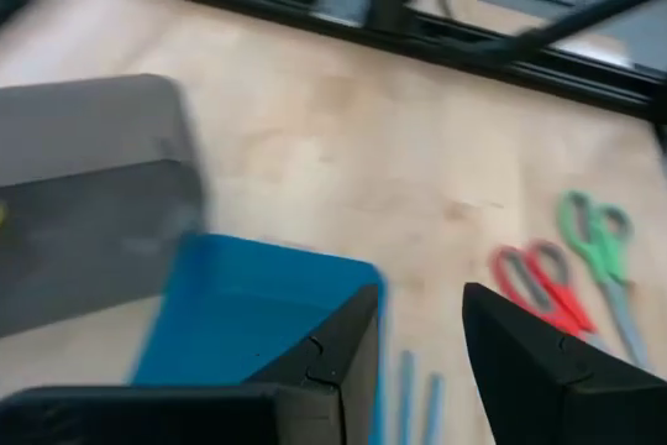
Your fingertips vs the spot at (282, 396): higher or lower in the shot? higher
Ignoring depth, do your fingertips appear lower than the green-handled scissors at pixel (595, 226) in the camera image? yes
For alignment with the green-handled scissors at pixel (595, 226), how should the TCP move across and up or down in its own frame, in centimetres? right by 19.8 cm; down by 7.7 cm
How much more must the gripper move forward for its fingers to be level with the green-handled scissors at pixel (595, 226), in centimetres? about 26.9 cm
